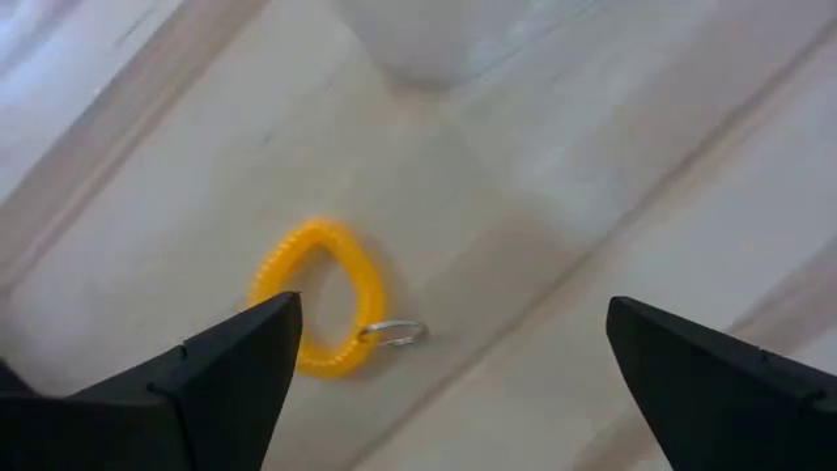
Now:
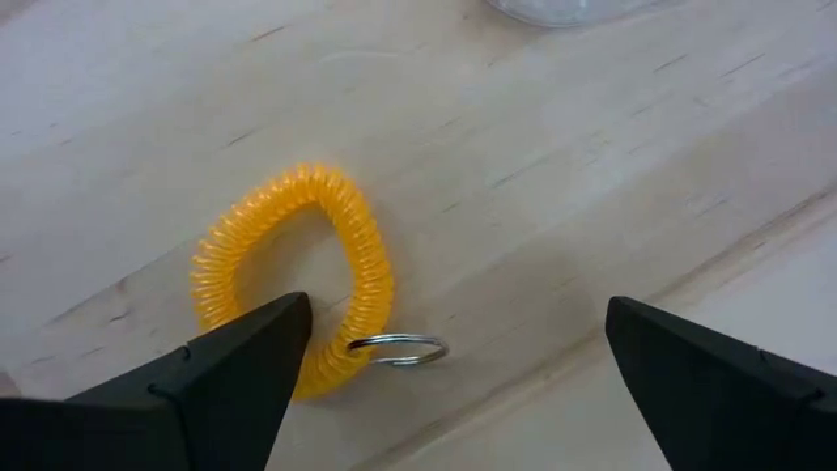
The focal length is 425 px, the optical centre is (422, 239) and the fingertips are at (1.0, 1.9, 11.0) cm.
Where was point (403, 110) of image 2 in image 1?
[364, 167]
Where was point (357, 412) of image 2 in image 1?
[377, 384]
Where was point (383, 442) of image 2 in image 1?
[401, 406]
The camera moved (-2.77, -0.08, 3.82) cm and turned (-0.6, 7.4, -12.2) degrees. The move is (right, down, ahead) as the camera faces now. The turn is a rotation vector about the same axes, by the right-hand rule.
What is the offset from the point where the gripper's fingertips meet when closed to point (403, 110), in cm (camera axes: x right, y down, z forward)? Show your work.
Same point in image 1: (364, 167)
Lens distortion: small
With the camera's turn undone = (364, 167) rotated by (0.6, -7.4, 12.2) degrees = (325, 144)
Shift in x = 325 - 403 = -78 px
Pixels from centre = 325 - 422 = -97 px
Depth = (focal length · move right - pixels from centre · move ahead) / shift = (425 · (-2.77) - (-97) · 3.82) / (-78) = (-1177.25 - (-370.54)) / (-78) = -806.71 / (-78) = 10.3 cm
Right of the camera = (x - centre x) · depth / focal length = (403 - 422) · 10.3 / 425 = -0.5 cm
Down from the camera = (y - centre y) · depth / focal length = (110 - 239) · 10.3 / 425 = -3.1 cm
From the fingertips = (right, down, depth) - fingertips = (-0.5, -3.1, 10.3) - (1.0, 1.9, 11.0) = (-1.5, -5.0, -0.7) cm
Is that point where the fingertips would close? no
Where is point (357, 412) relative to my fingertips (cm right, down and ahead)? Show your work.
Same point in image 1: (377, 384)
Lens distortion: small
With the camera's turn undone = (377, 384) rotated by (0.6, -7.4, 12.2) degrees = (291, 364)
Shift in x = 291 - 357 = -66 px
Pixels from centre = 291 - 422 = -131 px
Depth = (focal length · move right - pixels from centre · move ahead) / shift = (425 · (-2.77) - (-131) · 3.82) / (-66) = (-1177.25 - (-500.42)) / (-66) = -676.83 / (-66) = 10.3 cm
Right of the camera = (x - centre x) · depth / focal length = (357 - 422) · 10.3 / 425 = -1.6 cm
Down from the camera = (y - centre y) · depth / focal length = (412 - 239) · 10.3 / 425 = 4.2 cm
From the fingertips = (right, down, depth) - fingertips = (-1.6, 4.2, 10.3) - (1.0, 1.9, 11.0) = (-2.6, 2.3, -0.7) cm
Is that point where the fingertips would close? no
